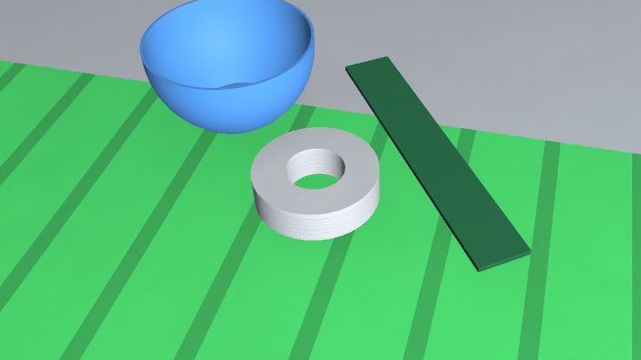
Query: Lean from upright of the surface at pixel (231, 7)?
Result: 5 degrees
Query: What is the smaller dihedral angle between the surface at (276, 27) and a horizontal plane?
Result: 76 degrees
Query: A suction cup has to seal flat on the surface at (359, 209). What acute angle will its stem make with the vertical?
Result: 90 degrees
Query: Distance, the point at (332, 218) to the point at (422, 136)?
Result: 4 inches
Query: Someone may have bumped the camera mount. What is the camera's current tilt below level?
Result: 44 degrees
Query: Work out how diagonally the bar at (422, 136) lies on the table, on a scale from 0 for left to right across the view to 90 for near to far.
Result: 71 degrees
